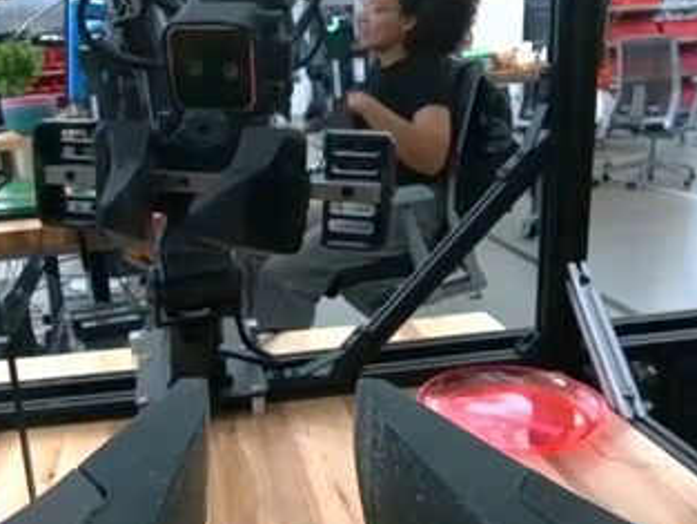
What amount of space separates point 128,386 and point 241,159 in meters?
0.458

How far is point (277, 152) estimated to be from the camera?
0.336 m

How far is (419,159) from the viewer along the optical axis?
184.0 centimetres

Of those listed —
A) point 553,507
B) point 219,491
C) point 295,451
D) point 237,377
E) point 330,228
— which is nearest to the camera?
point 553,507

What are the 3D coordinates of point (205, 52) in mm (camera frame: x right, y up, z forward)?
(-70, 103, 351)

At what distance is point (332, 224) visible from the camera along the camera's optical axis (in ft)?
1.221

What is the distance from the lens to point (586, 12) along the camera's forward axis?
0.677 m

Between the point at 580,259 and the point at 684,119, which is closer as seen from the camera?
the point at 580,259

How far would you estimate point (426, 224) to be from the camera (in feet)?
6.185

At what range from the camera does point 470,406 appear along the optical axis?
68.9 cm

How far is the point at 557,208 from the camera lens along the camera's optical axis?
727 mm

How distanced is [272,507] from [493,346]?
0.334m

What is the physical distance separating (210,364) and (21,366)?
258 millimetres

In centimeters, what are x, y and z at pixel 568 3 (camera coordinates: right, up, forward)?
(18.7, 22.4, 67.4)

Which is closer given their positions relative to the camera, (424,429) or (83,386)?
(424,429)

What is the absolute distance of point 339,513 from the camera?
1.763ft

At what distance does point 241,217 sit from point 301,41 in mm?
122

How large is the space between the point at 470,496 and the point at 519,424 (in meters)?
0.615

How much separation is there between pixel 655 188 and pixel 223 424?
4.989 m

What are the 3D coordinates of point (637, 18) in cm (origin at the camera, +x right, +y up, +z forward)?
(204.1, 174.1, 564.5)

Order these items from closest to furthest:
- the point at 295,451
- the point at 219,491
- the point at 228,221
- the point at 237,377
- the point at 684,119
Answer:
the point at 228,221 → the point at 219,491 → the point at 295,451 → the point at 237,377 → the point at 684,119

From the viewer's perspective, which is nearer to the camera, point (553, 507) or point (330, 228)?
point (553, 507)

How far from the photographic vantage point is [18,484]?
22.21 inches
